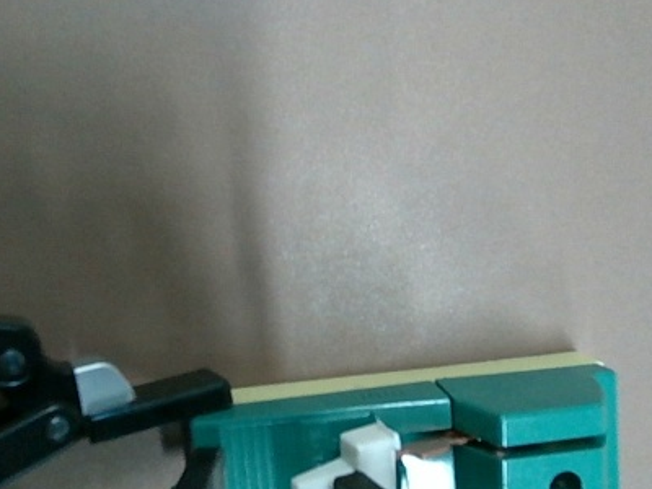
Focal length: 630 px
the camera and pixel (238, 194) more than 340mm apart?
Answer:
No
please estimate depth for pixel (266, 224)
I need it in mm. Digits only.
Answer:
185
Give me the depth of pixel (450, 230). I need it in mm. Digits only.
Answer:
193
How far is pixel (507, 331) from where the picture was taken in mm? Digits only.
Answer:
197
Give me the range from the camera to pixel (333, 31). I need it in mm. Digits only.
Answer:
185
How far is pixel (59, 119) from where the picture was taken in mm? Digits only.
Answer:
176
